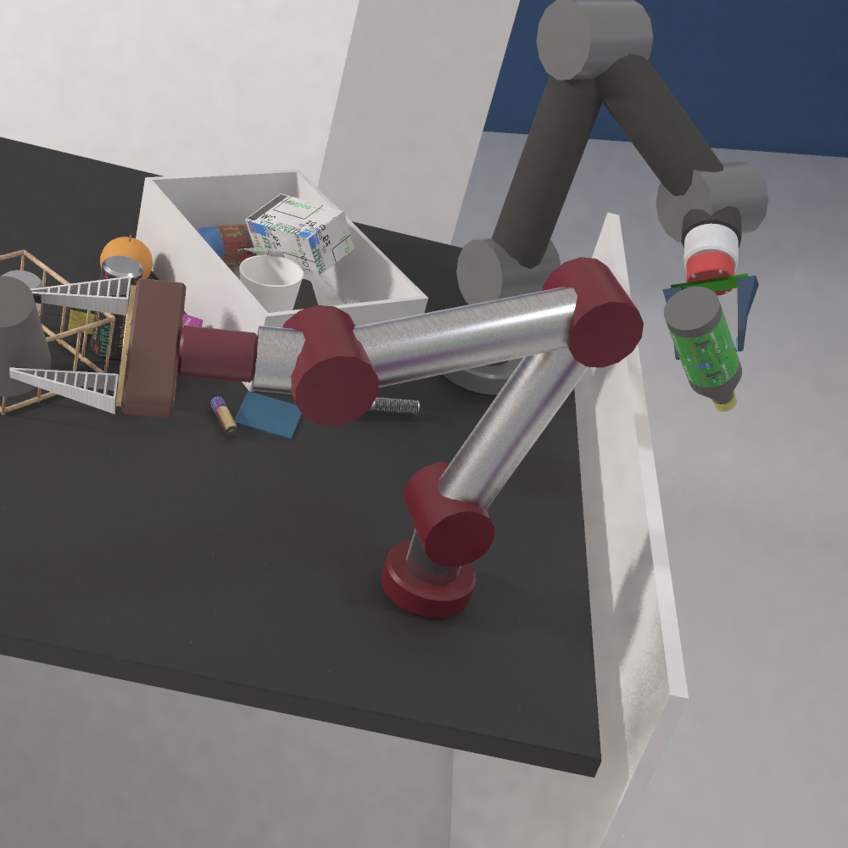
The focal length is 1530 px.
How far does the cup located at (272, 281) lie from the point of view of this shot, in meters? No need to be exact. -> 2.2 m
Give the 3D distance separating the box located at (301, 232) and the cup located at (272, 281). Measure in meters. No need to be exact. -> 0.1 m
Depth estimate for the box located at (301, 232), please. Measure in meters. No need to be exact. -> 2.1 m
